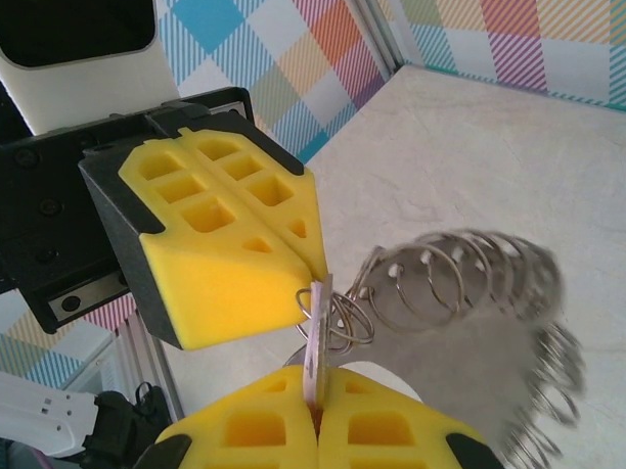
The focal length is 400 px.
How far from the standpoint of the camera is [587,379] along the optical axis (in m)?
0.370

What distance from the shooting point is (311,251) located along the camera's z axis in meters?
0.092

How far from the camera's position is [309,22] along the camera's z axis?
2.403 feet

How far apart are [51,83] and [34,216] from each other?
39 millimetres

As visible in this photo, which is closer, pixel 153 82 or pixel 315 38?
pixel 153 82

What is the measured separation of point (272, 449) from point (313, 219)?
0.055 metres

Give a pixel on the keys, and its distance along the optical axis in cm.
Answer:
[317, 345], 7.0 cm

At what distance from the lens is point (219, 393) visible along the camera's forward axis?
1.939 ft

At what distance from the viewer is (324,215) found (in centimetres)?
68.2

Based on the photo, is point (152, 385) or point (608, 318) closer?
point (608, 318)

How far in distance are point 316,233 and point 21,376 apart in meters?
0.909

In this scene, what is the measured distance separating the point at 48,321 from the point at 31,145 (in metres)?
0.062

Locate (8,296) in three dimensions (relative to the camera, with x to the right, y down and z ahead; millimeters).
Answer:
(-526, 108, 683)

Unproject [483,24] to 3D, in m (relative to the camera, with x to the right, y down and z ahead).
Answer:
(0.250, -0.310, 0.591)

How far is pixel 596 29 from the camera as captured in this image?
0.468 metres

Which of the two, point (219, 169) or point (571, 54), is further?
point (571, 54)

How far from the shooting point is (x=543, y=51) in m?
0.546

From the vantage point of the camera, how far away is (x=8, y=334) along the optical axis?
2.331 ft
